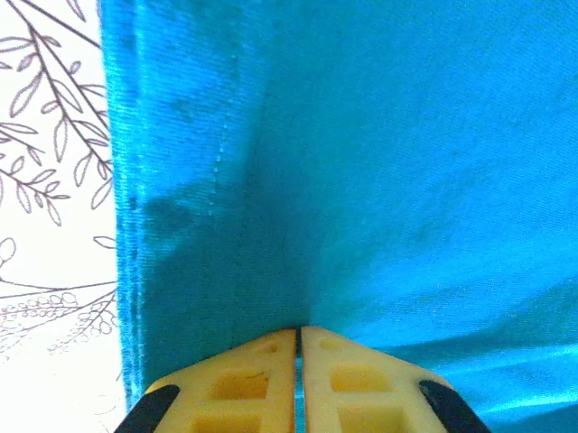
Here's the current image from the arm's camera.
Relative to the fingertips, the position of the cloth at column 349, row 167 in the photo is higher.
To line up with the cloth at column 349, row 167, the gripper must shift right.
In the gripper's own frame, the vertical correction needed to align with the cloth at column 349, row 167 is 1.8in up.
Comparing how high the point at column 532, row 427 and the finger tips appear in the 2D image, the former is lower.
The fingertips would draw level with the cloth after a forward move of 0.3in.
